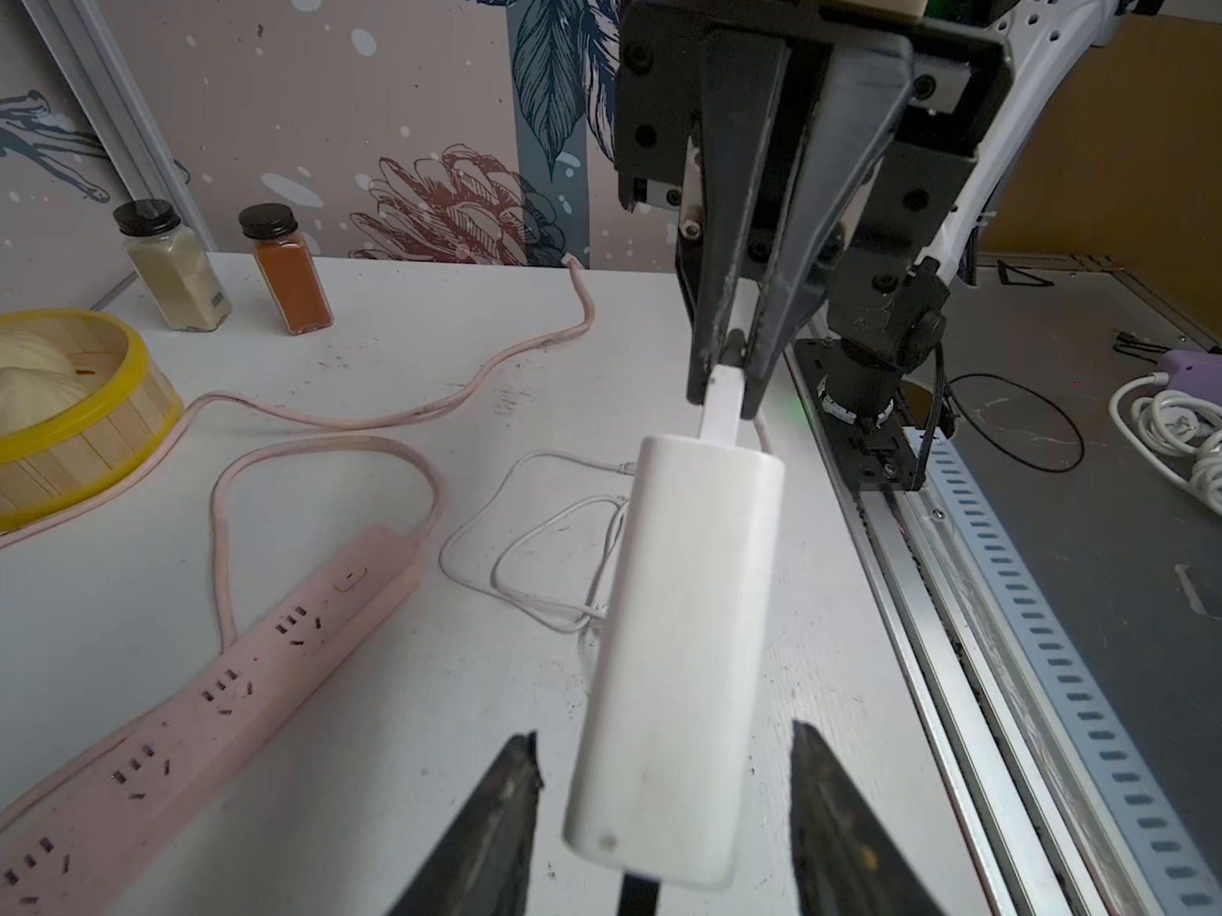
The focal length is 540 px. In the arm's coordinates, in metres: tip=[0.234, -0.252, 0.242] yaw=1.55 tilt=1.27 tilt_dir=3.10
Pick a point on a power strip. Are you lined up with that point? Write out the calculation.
Power strip: pixel (143, 790)
Going straight down, the gripper lands at: (656, 751)
Offset right in the image ~ -0.236 m
Offset up in the image ~ 0.045 m (measured parallel to the ground, though from here the point appears below the landing spot)
Image right, in the arm's axes = (cos(yaw), sin(yaw)) = (cos(1.55), sin(1.55)) = (0.021, 1.000)
Image up, in the arm's axes = (-sin(yaw), cos(yaw)) = (-1.000, 0.021)
Move = offset right * image right + offset up * image up = -0.236 * (0.021, 1.000) + 0.045 * (-1.000, 0.021) = (-0.050, -0.235) m
Target = tip + move = (0.234, -0.252) + (-0.050, -0.235) = (0.184, -0.487) m
Length of the move = sqrt((-0.050)**2 + (-0.235)**2) = 0.240 m
Lined up (within 0.02 m)? 0.240 >= 0.02, so no
